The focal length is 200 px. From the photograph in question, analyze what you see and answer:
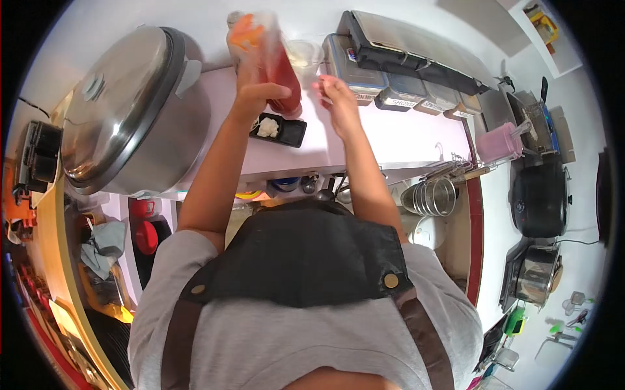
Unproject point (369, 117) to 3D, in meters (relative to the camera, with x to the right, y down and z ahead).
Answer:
(0.180, -0.229, 0.519)

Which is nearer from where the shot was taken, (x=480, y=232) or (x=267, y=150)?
(x=267, y=150)

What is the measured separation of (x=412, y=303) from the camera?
154mm

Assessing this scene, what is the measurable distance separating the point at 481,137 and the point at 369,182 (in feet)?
1.999

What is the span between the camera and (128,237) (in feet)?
1.465

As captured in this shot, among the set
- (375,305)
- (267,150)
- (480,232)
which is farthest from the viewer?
(480,232)

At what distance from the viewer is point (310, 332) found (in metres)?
0.141

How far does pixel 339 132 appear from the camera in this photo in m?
0.356

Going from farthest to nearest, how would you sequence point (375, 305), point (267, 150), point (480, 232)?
point (480, 232), point (267, 150), point (375, 305)

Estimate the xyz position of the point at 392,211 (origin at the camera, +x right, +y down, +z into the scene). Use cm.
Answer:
(15.4, 2.5, 33.5)

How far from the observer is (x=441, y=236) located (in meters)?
0.945

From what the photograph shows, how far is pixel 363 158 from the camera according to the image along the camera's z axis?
1.089 ft

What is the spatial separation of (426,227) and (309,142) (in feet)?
2.819

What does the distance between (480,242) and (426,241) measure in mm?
430

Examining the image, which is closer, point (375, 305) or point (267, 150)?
point (375, 305)

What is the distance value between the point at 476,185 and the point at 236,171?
2.428ft

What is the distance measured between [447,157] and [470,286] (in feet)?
1.683

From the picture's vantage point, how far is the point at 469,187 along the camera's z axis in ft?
1.826

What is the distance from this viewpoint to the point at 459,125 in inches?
20.95

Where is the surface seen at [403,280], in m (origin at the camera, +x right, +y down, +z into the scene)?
(0.099, 0.086, 0.175)

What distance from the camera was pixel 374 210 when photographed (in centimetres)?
33.8

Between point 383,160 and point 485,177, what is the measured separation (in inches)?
16.05
